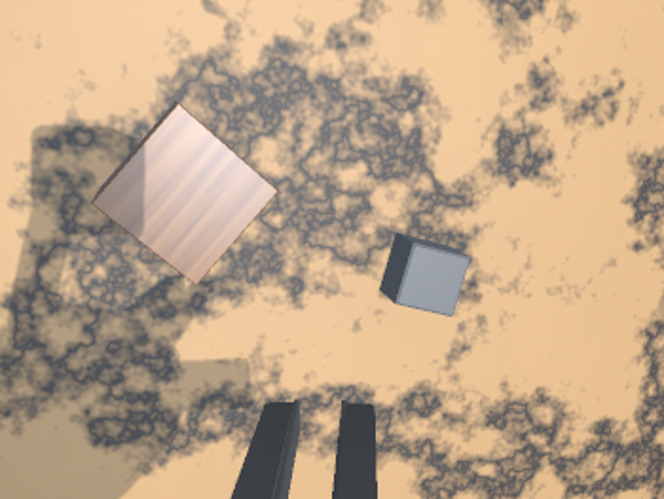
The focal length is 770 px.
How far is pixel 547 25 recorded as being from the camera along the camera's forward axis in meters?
0.350

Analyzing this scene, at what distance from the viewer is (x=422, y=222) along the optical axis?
14.00 inches

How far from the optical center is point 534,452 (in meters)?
0.393

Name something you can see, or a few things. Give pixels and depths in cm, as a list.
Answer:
- cube (424, 274): 33.1 cm

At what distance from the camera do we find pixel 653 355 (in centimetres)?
39.7

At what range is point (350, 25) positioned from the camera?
1.088 ft

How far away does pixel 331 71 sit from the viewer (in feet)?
1.095

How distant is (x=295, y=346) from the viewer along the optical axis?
1.162 feet

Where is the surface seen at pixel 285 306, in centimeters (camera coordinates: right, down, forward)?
(-2.1, 2.6, 35.0)

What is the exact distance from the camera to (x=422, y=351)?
368mm
